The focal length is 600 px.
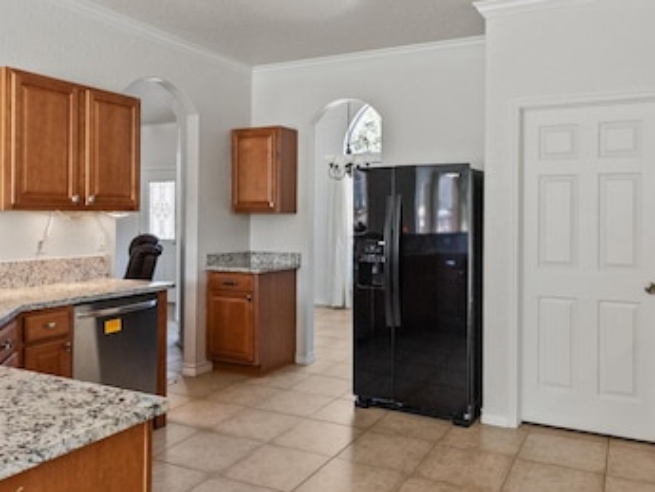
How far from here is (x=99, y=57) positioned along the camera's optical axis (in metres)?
4.02

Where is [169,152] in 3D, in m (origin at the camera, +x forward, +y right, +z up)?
(8.48, -2.22, 1.33)

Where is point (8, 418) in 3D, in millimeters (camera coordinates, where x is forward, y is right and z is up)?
(1168, -605, -327)

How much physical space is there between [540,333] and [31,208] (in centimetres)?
309

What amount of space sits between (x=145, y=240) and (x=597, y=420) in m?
3.34

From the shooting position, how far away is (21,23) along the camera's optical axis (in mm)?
3495

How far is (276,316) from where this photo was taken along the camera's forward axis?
16.7 ft

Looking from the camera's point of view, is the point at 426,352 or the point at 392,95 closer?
the point at 426,352

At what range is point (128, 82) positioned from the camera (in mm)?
4259

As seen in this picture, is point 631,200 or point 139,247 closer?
point 631,200

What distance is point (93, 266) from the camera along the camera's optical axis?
409 cm

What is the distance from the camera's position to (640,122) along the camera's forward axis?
3409 millimetres

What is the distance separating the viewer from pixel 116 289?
347 cm

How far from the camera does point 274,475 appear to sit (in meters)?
3.09

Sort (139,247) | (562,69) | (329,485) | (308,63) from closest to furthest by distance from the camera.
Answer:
(329,485) → (562,69) → (139,247) → (308,63)

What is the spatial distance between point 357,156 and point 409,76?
9.86 ft

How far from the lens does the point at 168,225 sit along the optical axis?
8.71 metres

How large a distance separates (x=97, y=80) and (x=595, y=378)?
12.2ft

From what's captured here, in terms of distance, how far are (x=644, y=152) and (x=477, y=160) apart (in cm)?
130

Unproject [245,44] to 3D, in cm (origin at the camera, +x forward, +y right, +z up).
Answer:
(476, -65, 162)

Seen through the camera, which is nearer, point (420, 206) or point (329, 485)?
point (329, 485)

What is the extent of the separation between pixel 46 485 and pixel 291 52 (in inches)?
174

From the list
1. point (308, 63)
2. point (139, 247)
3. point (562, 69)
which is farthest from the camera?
point (308, 63)
